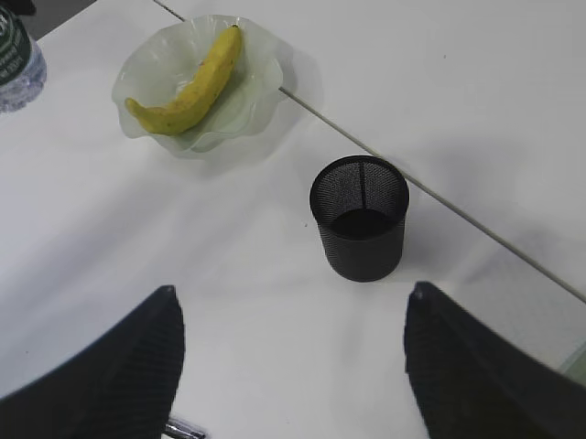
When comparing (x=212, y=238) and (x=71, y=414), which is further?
(x=212, y=238)

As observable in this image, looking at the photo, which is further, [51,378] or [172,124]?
[172,124]

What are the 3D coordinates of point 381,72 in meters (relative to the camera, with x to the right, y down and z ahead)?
(0.111, -0.168, 0.583)

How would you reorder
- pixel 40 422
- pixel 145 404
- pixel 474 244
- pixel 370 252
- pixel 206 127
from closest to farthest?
pixel 40 422, pixel 145 404, pixel 370 252, pixel 474 244, pixel 206 127

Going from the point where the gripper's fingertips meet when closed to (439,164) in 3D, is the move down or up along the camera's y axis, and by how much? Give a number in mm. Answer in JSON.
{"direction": "up", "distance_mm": 68}

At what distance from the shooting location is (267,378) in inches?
16.46

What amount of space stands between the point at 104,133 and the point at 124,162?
6.8 centimetres

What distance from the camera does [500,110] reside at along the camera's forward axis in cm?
51.9

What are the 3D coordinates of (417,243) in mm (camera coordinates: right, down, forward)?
(125, 42, 457)

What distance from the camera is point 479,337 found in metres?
0.088

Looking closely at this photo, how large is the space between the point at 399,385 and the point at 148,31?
630 millimetres

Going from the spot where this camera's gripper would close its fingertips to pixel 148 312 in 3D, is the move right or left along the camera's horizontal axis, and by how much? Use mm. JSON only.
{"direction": "left", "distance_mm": 31}

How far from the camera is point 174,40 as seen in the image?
0.615 metres

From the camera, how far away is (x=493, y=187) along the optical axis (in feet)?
1.553

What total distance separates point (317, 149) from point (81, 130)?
0.340m

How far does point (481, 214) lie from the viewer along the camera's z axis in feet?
1.512

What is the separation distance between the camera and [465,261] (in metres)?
0.439

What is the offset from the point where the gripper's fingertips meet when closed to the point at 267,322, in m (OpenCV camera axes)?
(-0.026, 0.093, 0.322)

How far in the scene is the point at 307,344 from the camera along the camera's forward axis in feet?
1.400

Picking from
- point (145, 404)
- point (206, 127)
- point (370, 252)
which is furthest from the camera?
point (206, 127)

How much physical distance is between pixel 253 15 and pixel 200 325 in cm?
47.7

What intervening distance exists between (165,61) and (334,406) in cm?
48.1

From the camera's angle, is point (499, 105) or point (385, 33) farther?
point (385, 33)

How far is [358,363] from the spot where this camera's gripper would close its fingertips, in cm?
31.9

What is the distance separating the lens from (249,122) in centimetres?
54.0

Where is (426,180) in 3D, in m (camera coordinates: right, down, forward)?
(0.143, -0.024, 0.492)

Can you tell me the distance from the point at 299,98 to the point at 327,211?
0.680 ft
